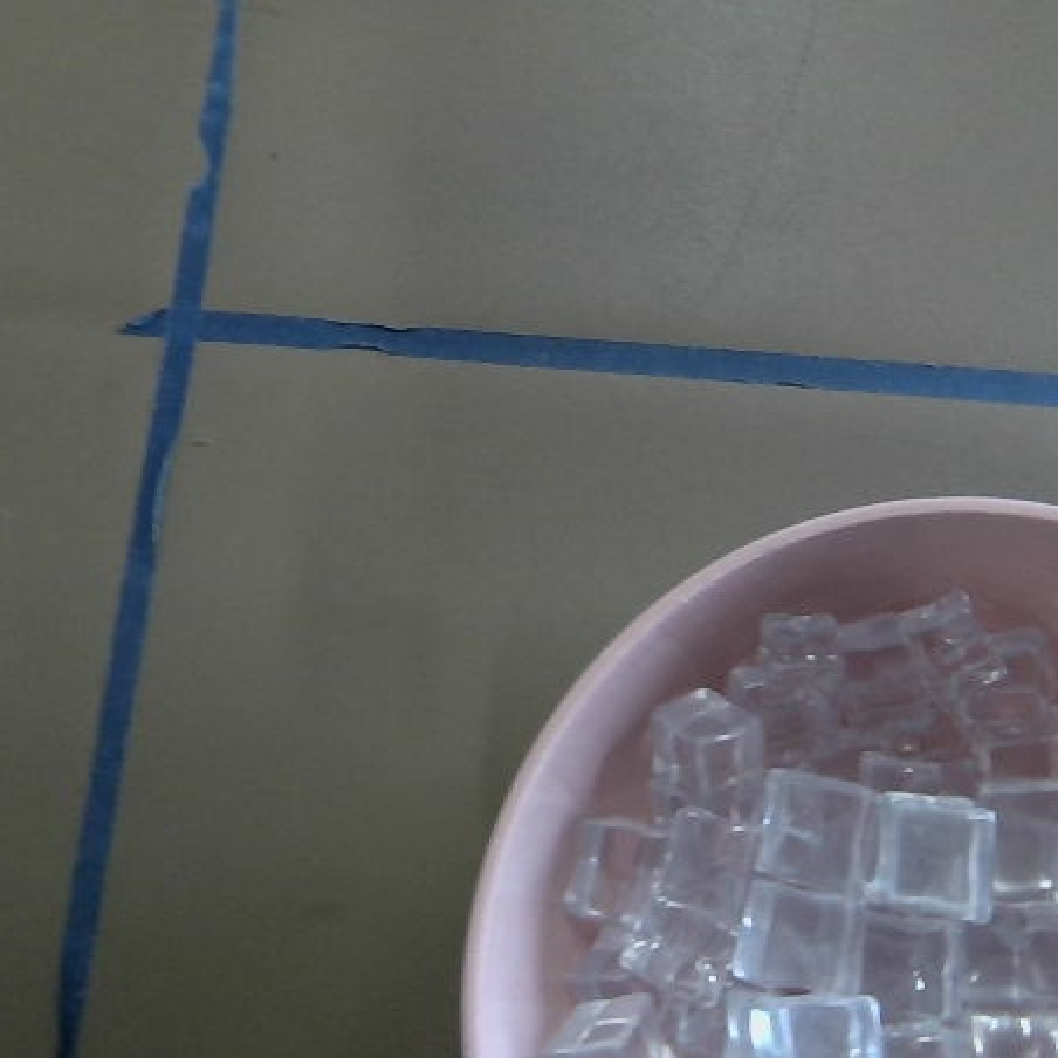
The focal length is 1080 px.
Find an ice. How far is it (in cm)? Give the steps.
Pixel: (937, 841)
Endpoints: (927, 915), (941, 796)
Span in pixels = √((941 − 927)² + (915 − 796)²) = 120 px
Real span ≈ 2.7 cm
Distance from the camera = focal length × real span ÷ span in pixels = 1080 × 2.7 ÷ 120 = 24.3 cm
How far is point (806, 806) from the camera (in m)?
0.252
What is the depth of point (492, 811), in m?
0.317
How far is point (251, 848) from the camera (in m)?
0.319
